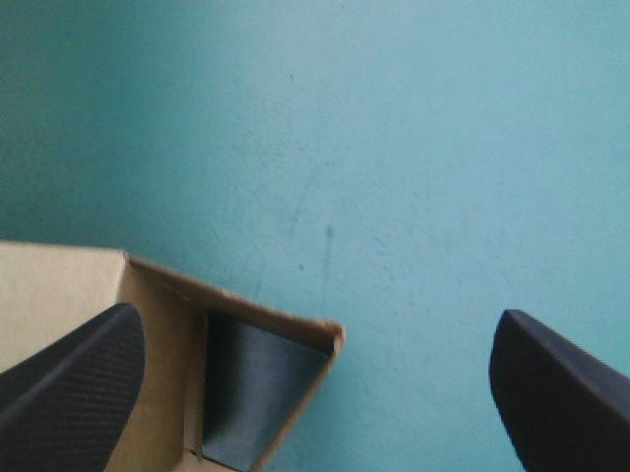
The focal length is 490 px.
Prompt: Vertical misalignment, gripper frame, to the box at (156, 440): how much and which way? Use mm.
Response: down: 163

Prompt: On which side, left or right, of the fingers is the box at (156, 440)?
Response: left

Prompt: For this image, determine the depth of the box at (156, 440). Use mm.
Response: 300

